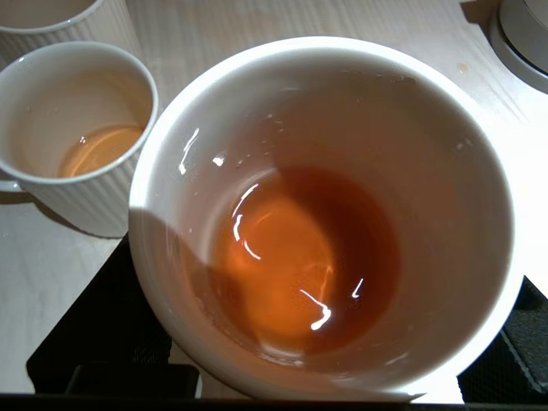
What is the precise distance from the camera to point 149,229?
8.4 cm

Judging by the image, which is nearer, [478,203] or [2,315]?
[478,203]

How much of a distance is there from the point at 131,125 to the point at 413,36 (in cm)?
30.9

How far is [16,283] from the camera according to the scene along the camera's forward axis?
0.27 metres

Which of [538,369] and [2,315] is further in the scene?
[2,315]

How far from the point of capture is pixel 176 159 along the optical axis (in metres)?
0.10

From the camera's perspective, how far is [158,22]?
0.38 m

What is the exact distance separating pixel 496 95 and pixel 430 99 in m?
0.34

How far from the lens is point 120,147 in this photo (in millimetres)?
273

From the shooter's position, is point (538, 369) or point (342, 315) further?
point (342, 315)

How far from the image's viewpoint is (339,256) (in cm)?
13.9

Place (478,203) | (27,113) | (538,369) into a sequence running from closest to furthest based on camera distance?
1. (538,369)
2. (478,203)
3. (27,113)

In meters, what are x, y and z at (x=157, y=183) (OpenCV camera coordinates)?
(-0.028, -0.005, 0.088)

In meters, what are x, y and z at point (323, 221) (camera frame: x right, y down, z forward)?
(0.019, 0.006, 0.143)

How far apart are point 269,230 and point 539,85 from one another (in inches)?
14.53

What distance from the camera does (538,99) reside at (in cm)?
36.7

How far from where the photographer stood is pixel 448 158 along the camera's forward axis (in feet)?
0.34

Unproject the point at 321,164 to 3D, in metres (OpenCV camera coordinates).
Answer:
(0.018, -0.015, 0.140)

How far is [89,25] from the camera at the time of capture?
0.821 feet

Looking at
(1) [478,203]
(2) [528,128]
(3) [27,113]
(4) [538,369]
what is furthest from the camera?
(2) [528,128]

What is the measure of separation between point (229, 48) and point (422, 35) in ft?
0.69

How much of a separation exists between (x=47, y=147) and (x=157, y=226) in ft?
0.66

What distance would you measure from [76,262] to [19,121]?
0.11 metres
